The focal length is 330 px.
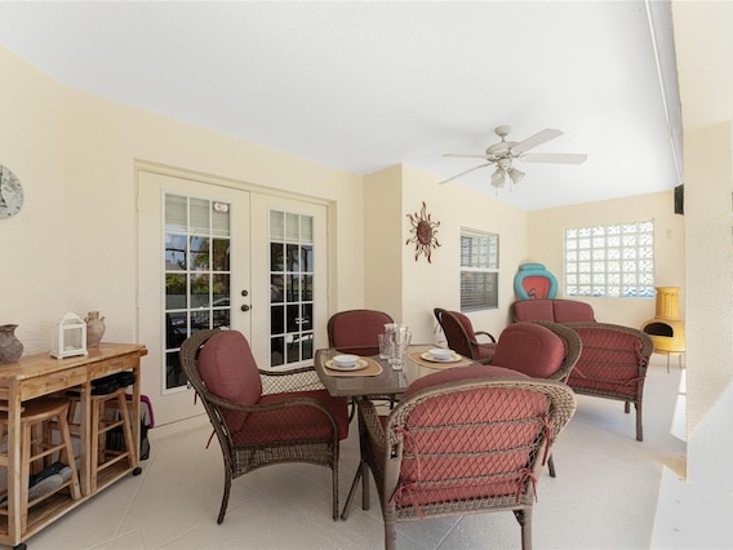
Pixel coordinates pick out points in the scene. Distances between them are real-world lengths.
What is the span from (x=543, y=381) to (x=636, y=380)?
2255 millimetres

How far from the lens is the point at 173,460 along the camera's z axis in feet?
7.46

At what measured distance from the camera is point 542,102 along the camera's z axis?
250 centimetres

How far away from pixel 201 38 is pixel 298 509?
8.72ft

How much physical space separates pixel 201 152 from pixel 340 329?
1.97 m

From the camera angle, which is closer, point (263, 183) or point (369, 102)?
point (369, 102)

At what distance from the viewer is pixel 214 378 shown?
164 cm

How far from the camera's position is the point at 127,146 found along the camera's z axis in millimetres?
2475

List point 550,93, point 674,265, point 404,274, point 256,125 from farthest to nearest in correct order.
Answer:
1. point 674,265
2. point 404,274
3. point 256,125
4. point 550,93

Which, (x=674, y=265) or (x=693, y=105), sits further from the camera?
(x=674, y=265)

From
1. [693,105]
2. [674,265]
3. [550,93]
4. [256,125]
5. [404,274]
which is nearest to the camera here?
[693,105]

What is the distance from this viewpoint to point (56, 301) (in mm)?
2143

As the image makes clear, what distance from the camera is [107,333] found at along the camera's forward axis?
7.83ft

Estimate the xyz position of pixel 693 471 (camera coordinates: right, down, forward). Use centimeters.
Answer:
(197, 119, 198)

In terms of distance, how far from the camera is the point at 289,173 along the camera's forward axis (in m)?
3.47

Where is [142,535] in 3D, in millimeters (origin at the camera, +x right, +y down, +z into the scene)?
(-1098, 1274, 1589)

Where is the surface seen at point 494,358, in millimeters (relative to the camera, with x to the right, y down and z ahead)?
(840, 544, 2142)

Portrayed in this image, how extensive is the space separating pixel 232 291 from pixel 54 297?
127cm

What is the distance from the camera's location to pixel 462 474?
3.96ft

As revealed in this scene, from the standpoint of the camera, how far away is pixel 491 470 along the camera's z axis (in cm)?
123

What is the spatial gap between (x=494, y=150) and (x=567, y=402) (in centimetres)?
224

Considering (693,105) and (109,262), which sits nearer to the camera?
(693,105)

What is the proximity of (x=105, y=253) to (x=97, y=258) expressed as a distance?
0.20 ft
